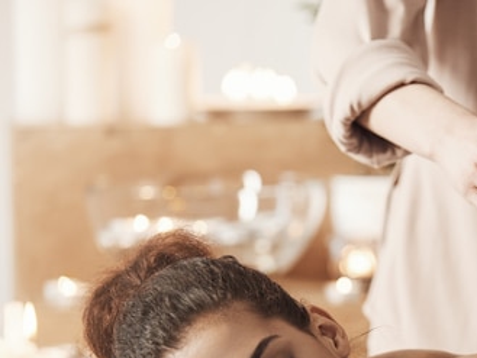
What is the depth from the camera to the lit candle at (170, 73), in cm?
375.3
